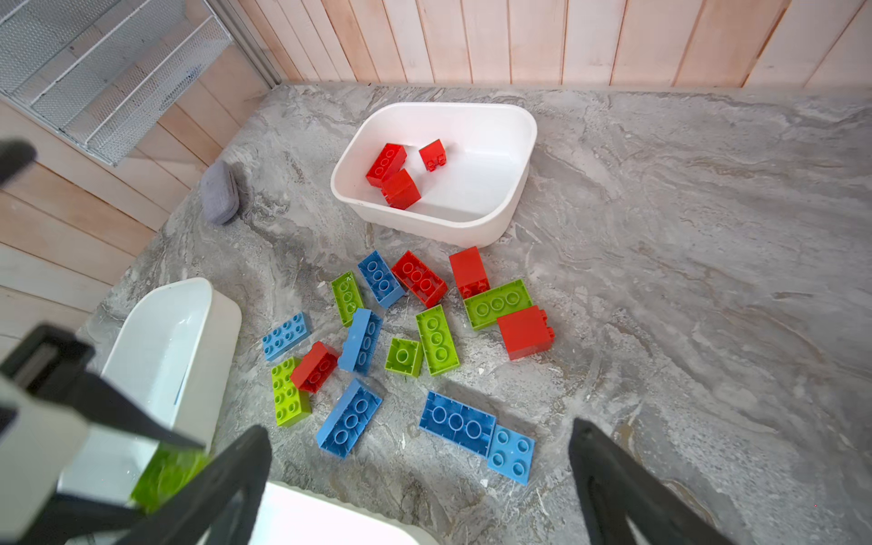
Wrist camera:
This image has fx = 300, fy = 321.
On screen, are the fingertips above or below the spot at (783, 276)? Below
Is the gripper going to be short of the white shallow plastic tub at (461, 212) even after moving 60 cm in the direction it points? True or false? False
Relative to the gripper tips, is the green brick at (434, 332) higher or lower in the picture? Higher
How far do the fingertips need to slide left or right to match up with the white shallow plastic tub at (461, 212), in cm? Right 6 cm
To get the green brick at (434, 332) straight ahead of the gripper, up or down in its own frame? Down
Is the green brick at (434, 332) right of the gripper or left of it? Right
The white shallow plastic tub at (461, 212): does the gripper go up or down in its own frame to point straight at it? Down
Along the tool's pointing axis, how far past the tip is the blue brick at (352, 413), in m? 0.15 m
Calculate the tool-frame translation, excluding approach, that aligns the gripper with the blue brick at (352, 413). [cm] Left 6 cm, then down 17 cm
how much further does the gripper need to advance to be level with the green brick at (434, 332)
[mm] 200 mm
